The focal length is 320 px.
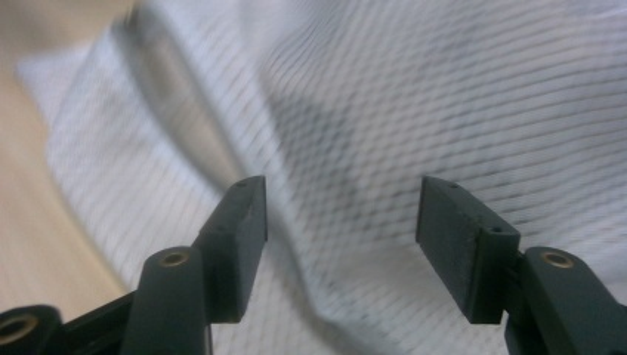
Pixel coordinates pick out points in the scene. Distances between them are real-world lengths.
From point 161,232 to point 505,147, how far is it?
0.521ft

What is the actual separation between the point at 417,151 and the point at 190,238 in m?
0.121

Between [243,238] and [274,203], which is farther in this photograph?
[274,203]

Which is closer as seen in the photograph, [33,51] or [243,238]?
[243,238]

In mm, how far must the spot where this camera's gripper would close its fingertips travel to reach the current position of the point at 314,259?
43

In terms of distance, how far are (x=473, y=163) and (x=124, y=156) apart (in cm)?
17.6

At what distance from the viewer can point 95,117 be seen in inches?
7.22

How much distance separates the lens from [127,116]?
18.4cm

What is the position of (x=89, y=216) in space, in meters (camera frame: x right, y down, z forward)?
(-0.117, 0.021, 0.167)

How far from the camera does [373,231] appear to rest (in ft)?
0.431

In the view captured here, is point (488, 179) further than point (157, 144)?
No

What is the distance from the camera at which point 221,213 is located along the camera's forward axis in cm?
8.1

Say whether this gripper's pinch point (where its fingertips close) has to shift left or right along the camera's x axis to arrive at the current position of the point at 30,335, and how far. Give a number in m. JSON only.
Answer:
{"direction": "left", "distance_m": 0.054}

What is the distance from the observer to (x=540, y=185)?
0.312ft

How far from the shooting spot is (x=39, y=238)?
0.160 meters

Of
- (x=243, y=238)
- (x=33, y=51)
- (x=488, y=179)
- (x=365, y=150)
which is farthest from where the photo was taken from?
(x=33, y=51)

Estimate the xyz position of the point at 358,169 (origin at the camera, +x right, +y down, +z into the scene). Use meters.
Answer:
(0.019, -0.003, 0.132)

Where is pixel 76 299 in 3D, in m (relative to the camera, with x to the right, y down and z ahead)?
(-0.111, 0.058, 0.150)

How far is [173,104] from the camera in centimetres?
19.2

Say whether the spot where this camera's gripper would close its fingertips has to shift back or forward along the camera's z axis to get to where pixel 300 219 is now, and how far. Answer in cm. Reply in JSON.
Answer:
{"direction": "forward", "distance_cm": 2.9}

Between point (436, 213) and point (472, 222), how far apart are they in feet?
0.055

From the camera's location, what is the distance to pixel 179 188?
0.579 feet

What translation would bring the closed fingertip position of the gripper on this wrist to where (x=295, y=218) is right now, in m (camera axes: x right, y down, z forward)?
(-0.017, 0.011, 0.029)

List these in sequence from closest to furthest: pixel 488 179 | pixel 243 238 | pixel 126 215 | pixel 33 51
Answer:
pixel 243 238 → pixel 488 179 → pixel 126 215 → pixel 33 51

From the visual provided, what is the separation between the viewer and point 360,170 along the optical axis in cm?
13.2

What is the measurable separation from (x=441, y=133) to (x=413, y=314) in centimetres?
8.0

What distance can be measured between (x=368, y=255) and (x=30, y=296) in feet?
0.516
